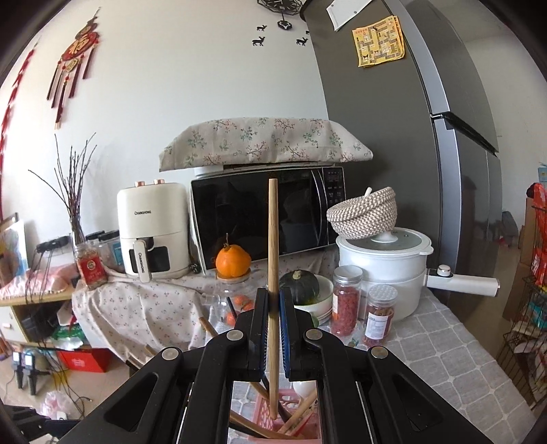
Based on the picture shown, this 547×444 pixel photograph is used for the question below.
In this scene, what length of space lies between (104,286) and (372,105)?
1.09 m

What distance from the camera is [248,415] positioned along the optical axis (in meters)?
0.24

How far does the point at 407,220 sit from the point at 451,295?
28.4cm

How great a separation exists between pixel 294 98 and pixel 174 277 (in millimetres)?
884

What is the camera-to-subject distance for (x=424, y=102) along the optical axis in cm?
39.1

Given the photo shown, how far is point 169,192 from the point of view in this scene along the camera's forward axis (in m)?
0.54

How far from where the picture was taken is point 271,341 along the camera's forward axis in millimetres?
122

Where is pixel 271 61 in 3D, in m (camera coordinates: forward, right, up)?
(0.728, -0.018, 0.841)

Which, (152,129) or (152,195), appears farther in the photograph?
(152,129)

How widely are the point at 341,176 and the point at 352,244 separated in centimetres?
26.2

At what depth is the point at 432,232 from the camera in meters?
0.49

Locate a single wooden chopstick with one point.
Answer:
[272,246]

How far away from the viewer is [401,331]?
0.36 meters

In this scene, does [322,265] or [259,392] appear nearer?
[259,392]

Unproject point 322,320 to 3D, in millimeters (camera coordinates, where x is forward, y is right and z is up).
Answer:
(429, 103, -174)

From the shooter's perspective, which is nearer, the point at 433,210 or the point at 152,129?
the point at 433,210

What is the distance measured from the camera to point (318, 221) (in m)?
0.61

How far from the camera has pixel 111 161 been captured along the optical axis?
631 mm
